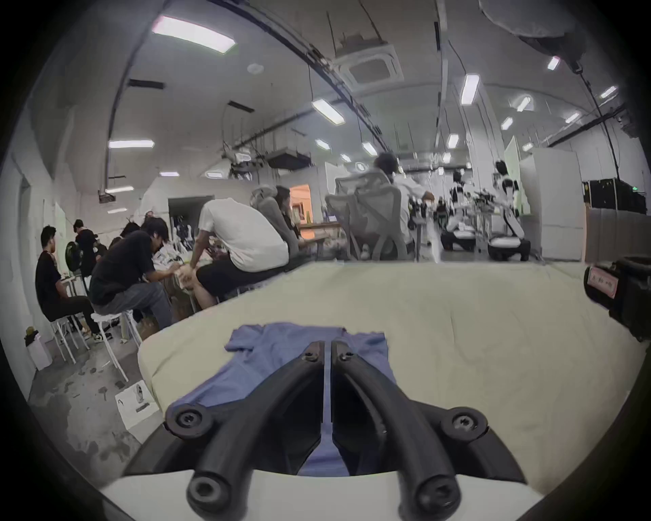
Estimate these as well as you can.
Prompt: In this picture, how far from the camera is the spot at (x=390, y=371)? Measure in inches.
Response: 12.6 in

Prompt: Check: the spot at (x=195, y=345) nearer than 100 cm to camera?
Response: yes

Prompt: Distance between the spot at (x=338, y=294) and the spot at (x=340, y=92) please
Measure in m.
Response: 4.360 m

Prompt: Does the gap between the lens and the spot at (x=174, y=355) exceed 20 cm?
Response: yes

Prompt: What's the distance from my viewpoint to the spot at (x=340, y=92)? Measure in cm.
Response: 304.8 cm

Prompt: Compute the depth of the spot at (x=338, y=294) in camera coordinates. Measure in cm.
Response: 75.8 cm

